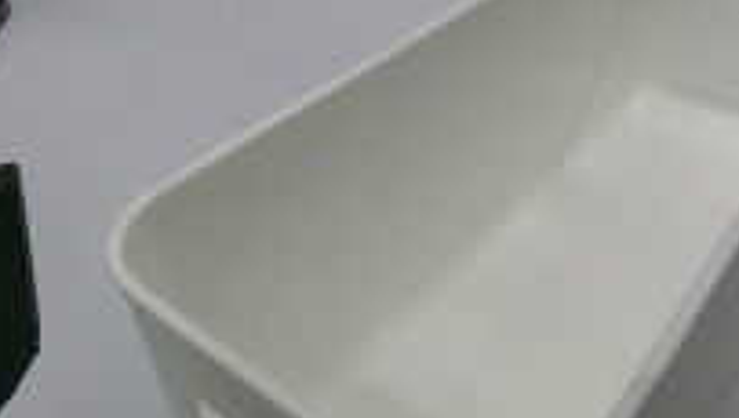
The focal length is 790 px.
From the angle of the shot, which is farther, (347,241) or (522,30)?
(522,30)

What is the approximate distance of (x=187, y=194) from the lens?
0.164 meters

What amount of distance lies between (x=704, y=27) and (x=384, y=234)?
0.182 meters

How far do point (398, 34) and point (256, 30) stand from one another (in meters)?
0.079

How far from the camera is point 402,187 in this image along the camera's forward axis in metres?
0.228

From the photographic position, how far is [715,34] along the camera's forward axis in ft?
1.056

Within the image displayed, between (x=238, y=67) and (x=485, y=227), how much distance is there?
0.179m

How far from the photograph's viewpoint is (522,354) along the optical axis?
0.794 ft

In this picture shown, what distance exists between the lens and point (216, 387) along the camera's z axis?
0.140 metres

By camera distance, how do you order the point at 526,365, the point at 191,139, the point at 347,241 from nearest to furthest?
1. the point at 347,241
2. the point at 526,365
3. the point at 191,139

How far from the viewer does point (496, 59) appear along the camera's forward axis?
244 millimetres

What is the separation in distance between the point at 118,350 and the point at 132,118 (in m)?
0.144

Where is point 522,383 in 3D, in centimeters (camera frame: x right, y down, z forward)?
(4.4, 5.0, 23.4)

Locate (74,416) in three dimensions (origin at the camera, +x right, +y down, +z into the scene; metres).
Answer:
(-0.086, 0.060, 0.233)

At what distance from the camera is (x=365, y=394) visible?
0.231m

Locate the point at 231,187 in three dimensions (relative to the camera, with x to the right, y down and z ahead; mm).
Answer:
(-30, -5, 173)

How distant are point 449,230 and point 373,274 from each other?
3.8 cm

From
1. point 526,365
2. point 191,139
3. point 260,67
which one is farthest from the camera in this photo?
point 260,67

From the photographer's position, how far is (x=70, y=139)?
34.9 cm

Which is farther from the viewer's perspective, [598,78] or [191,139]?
[191,139]

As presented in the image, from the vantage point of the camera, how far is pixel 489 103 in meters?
0.250

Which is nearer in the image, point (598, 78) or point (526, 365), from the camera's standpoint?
point (526, 365)

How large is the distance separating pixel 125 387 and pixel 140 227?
0.103 meters
